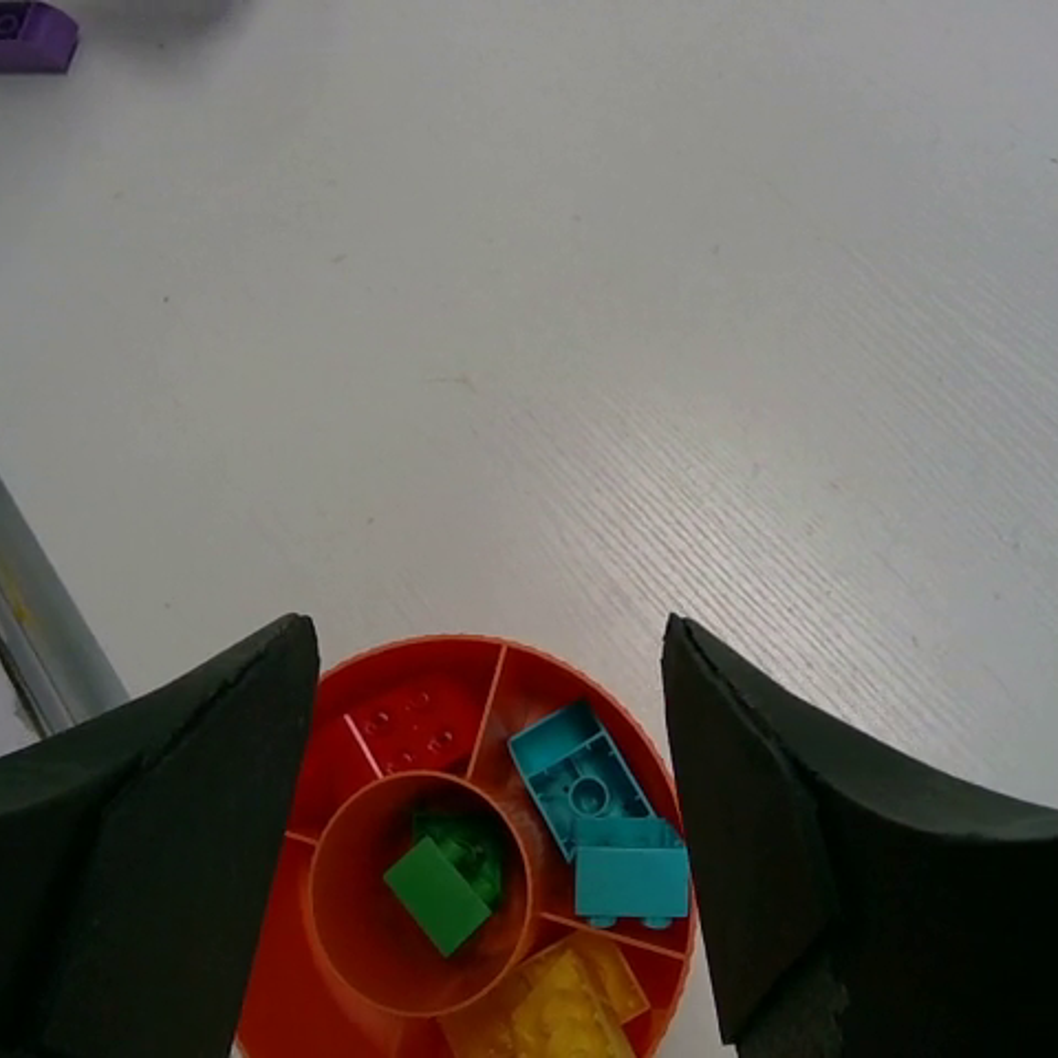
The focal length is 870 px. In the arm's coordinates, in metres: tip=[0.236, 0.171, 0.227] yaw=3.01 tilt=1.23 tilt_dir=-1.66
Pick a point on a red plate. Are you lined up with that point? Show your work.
Red plate: pixel (404, 724)
Where the gripper would land, going straight down: (567, 739)
Error right in the image ≈ -0.055 m
Error up in the image ≈ 0.005 m
Image right, in the arm's axes = (cos(yaw), sin(yaw)) = (cos(3.01), sin(3.01)) = (-0.991, 0.131)
Image up, in the arm's axes = (-sin(yaw), cos(yaw)) = (-0.131, -0.991)
Move = error right · image right + error up · image up = -0.055 · (-0.991, 0.131) + 0.005 · (-0.131, -0.991) = (0.054, -0.012) m
New position = tip + move = (0.236, 0.171) + (0.054, -0.012) = (0.290, 0.159) m
Length of the move = √(0.054² + (-0.012)²) = 0.055 m
Lined up (within 0.02 m)? 0.055 ≥ 0.02, so no
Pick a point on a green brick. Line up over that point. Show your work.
Green brick: pixel (441, 889)
Where the gripper would land, going straight down: (567, 739)
Error right in the image ≈ -0.037 m
Error up in the image ≈ -0.046 m
Image right, in the arm's axes = (cos(yaw), sin(yaw)) = (cos(3.01), sin(3.01)) = (-0.991, 0.131)
Image up, in the arm's axes = (-sin(yaw), cos(yaw)) = (-0.131, -0.991)
Move = error right · image right + error up · image up = -0.037 · (-0.991, 0.131) + (-0.046) · (-0.131, -0.991) = (0.043, 0.041) m
New position = tip + move = (0.236, 0.171) + (0.043, 0.041) = (0.279, 0.212) m
Length of the move = √(0.043² + 0.041²) = 0.059 m
Already lined up (within 0.02 m)? 0.059 ≥ 0.02, so no
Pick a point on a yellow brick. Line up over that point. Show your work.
Yellow brick: pixel (558, 1003)
Where the gripper would land, going straight down: (567, 739)
Error right in the image ≈ -0.003 m
Error up in the image ≈ -0.077 m
Image right, in the arm's axes = (cos(yaw), sin(yaw)) = (cos(3.01), sin(3.01)) = (-0.991, 0.131)
Image up, in the arm's axes = (-sin(yaw), cos(yaw)) = (-0.131, -0.991)
Move = error right · image right + error up · image up = -0.003 · (-0.991, 0.131) + (-0.077) · (-0.131, -0.991) = (0.013, 0.076) m
New position = tip + move = (0.236, 0.171) + (0.013, 0.076) = (0.249, 0.247) m
Length of the move = √(0.013² + 0.076²) = 0.077 m
Already lined up (within 0.02 m)? 0.077 ≥ 0.02, so no
